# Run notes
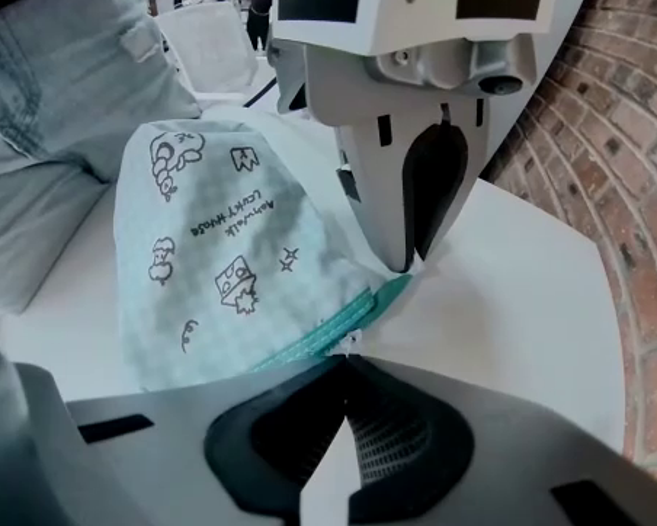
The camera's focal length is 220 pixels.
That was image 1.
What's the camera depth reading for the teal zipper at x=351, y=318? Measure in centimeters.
About 11.6 cm.

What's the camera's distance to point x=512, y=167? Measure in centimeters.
About 47.3 cm.

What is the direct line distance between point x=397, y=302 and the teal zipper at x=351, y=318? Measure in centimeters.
About 4.4 cm.

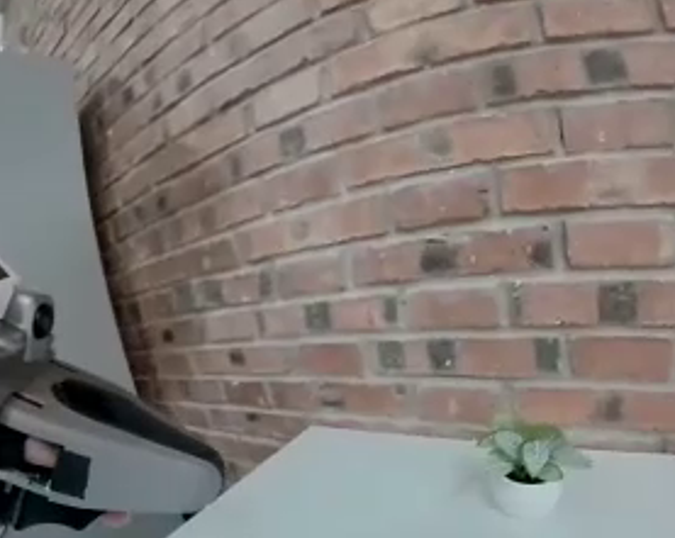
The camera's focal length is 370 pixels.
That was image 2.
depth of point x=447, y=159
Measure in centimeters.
About 40.6 cm.

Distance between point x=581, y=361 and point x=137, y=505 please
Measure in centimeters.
About 41.1 cm.

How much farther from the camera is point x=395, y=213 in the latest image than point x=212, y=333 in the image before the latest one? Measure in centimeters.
33.2 cm.

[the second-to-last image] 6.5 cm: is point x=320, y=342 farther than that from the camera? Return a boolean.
True

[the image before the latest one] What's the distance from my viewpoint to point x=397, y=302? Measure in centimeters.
About 14.3 cm.

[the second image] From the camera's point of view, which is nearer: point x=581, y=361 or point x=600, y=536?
Point x=600, y=536.

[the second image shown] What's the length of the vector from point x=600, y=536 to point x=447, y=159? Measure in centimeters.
About 39.4 cm.

